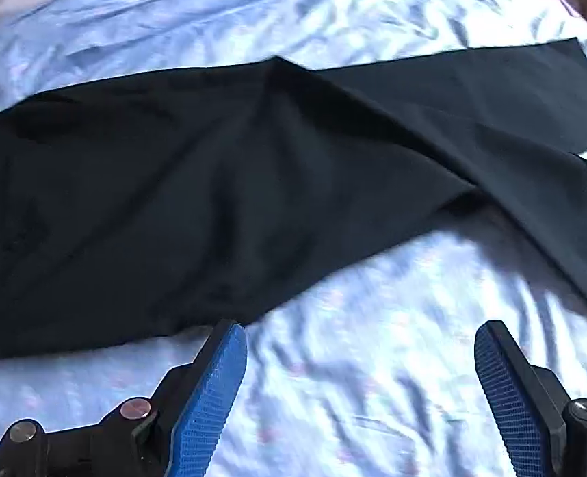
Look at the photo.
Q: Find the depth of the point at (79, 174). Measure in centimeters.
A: 37.6 cm
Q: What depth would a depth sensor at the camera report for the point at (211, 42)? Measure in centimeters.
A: 47.2 cm
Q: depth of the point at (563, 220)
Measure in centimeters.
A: 41.5 cm
